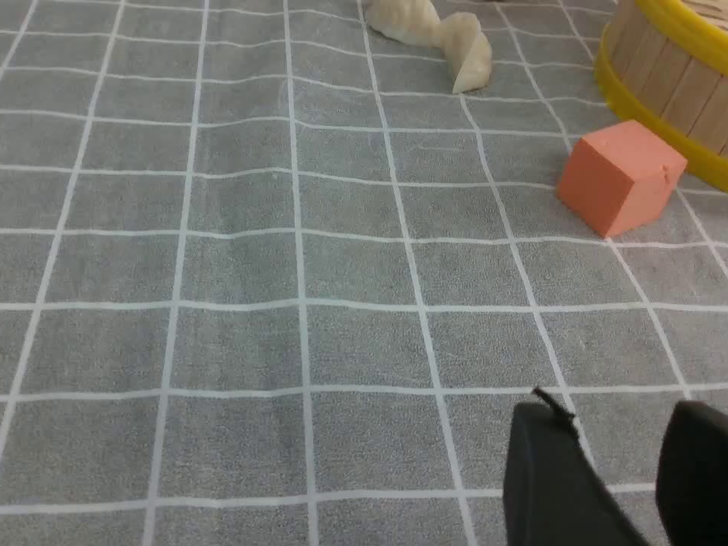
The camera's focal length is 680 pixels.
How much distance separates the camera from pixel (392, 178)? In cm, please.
The camera is 33.3 cm from pixel (392, 178).

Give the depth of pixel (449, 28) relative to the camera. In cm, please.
Estimated at 43.2 cm.

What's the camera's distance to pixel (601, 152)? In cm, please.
I'd say 31.0 cm.

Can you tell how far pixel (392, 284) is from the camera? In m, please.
Looks like 0.282 m.

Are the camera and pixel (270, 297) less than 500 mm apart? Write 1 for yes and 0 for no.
1

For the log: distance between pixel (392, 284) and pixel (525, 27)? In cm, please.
Roughly 27.1 cm.

